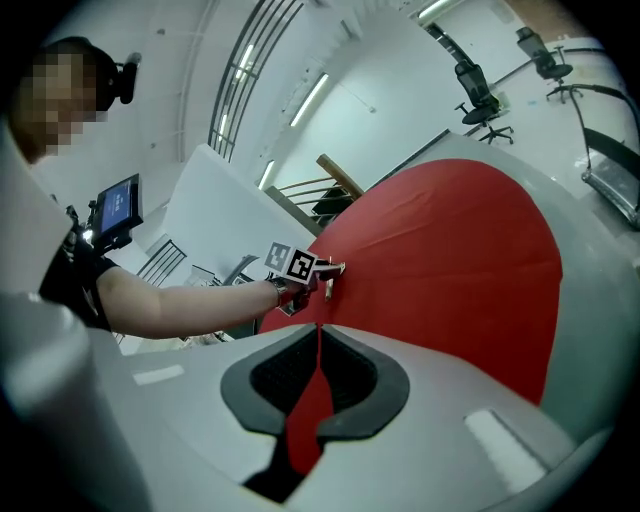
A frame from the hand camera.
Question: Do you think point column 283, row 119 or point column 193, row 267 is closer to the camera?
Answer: point column 193, row 267

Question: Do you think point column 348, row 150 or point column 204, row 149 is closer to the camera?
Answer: point column 204, row 149

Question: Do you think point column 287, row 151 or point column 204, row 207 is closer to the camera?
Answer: point column 204, row 207

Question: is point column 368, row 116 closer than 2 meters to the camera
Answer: nope

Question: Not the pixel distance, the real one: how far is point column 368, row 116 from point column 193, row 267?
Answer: 4.28 meters

